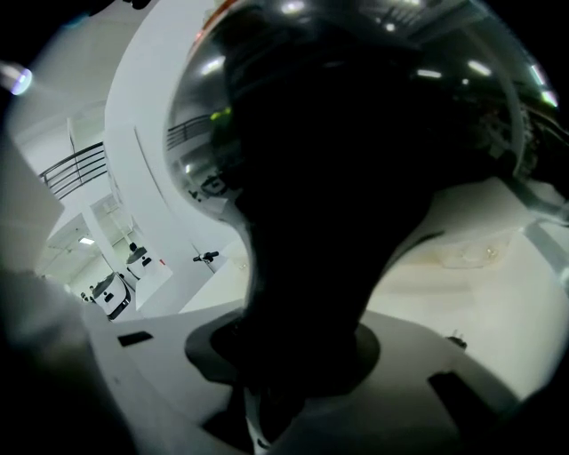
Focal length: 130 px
Check which of point (212, 294) and point (204, 274) is farther from the camera. Reply in plain English. -> Point (204, 274) is the farther one.
Check which of point (178, 220) and point (181, 201) is farther from the camera. Reply in plain English. -> Point (178, 220) is the farther one.
Check which of point (164, 179) and point (231, 267) is farther from the camera. Reply in plain English. -> Point (164, 179) is the farther one.
Camera distance of point (401, 288) in cm? Roughly is fine. Reply in plain English. -> 17 centimeters or so.
Judging from the image, how far is point (178, 220) from point (181, 201) in cm? Roughly is fine. Reply in plain English. -> My estimate is 26 centimeters.
